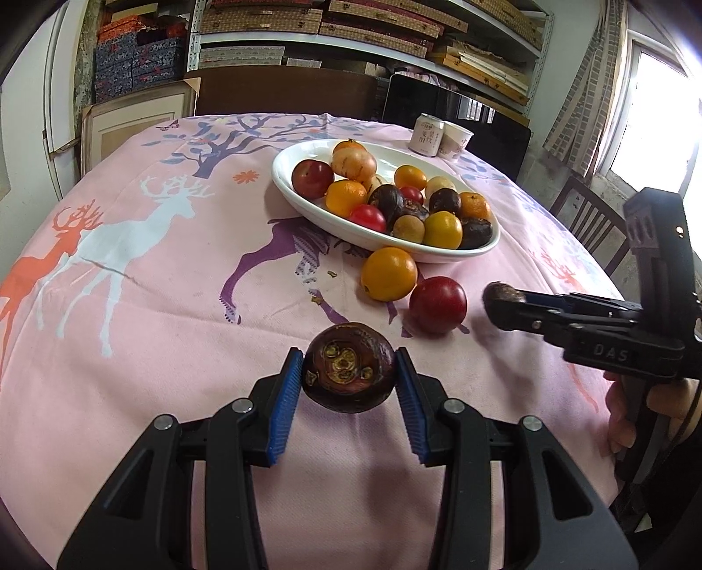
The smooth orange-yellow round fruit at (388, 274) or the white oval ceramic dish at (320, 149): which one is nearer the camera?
The smooth orange-yellow round fruit is nearer.
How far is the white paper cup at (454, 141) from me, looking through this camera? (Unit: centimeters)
It's roughly 49.4 cm from the lens.
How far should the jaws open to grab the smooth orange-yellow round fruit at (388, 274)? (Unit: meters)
Probably around 0.038 m.
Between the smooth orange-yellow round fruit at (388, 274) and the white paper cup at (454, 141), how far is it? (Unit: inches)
About 19.5 in.
